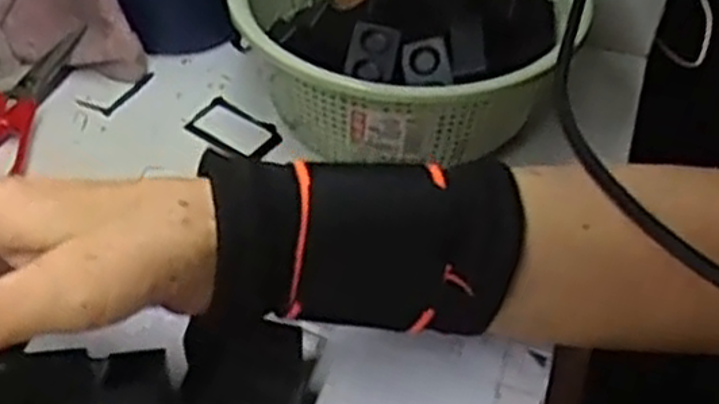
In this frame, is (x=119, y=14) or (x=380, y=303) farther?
(x=119, y=14)

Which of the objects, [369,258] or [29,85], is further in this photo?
[29,85]

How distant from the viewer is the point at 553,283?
34.0cm

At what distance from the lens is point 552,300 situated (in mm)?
344

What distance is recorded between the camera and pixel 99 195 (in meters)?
0.31

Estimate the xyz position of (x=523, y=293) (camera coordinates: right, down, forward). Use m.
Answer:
(0.058, 0.033, 0.343)

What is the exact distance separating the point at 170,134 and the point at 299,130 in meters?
0.07

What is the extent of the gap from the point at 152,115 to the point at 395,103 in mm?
154

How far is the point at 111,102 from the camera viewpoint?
54.3cm

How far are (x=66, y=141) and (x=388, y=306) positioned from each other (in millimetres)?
256

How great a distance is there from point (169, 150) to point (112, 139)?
32mm

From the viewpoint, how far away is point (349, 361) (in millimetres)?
380

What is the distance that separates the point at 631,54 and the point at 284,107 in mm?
227

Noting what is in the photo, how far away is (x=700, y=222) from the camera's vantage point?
0.34 meters

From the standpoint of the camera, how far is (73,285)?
281 mm

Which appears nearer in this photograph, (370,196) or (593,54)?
(370,196)

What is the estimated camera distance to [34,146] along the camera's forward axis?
518mm

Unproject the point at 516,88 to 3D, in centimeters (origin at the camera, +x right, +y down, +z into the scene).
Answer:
(7.2, -5.1, 45.3)

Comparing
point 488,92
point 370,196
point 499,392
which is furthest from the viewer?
point 488,92

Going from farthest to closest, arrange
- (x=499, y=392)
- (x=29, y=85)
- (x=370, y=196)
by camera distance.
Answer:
(x=29, y=85)
(x=499, y=392)
(x=370, y=196)

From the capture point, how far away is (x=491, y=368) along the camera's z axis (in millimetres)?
375

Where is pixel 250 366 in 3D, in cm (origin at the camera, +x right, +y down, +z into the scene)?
(-4.1, 6.1, 35.6)

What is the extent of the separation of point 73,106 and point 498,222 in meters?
0.30
